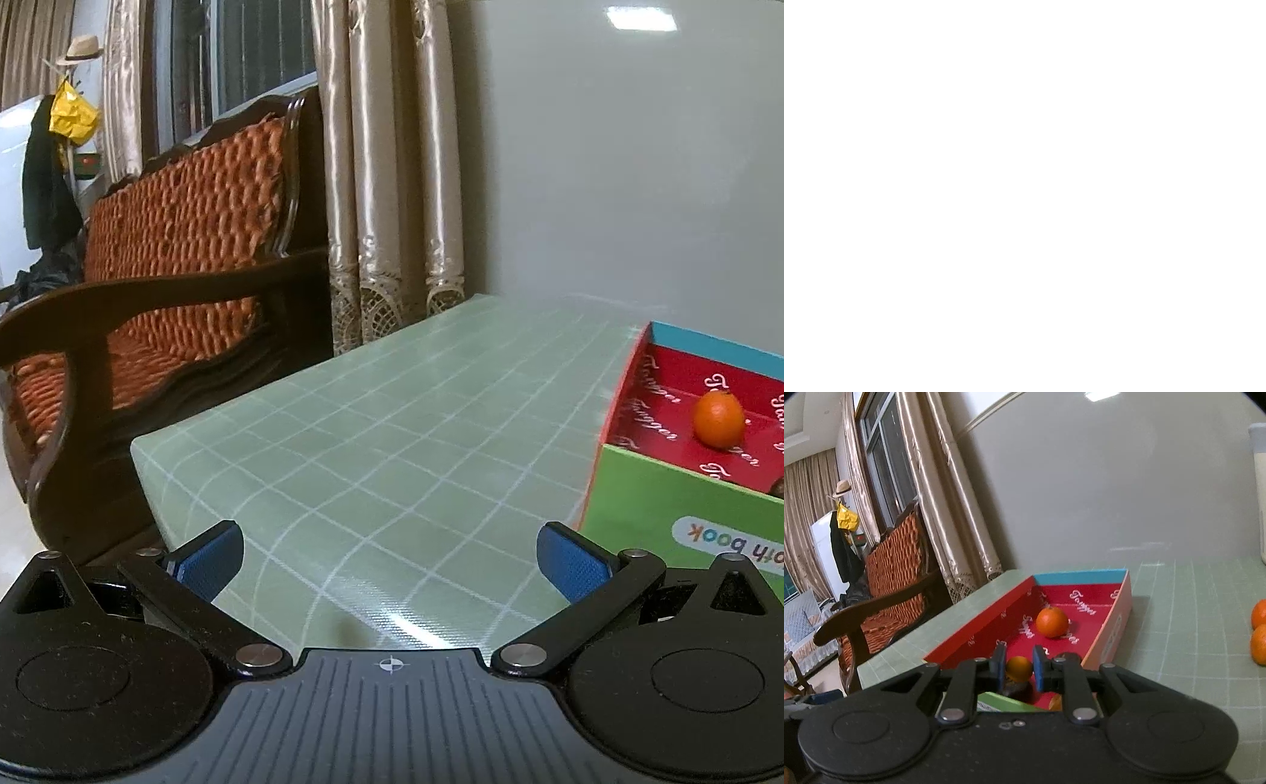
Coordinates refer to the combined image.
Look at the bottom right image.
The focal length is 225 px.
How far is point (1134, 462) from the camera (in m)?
0.379
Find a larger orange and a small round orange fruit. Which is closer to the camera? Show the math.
Larger orange: at (1051, 622), depth ≈ 27.5 cm
Small round orange fruit: at (1019, 668), depth ≈ 12.4 cm
Comparison: 12.4 < 27.5
Closer to the camera: small round orange fruit
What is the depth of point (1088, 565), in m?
0.546
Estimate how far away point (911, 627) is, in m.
0.794
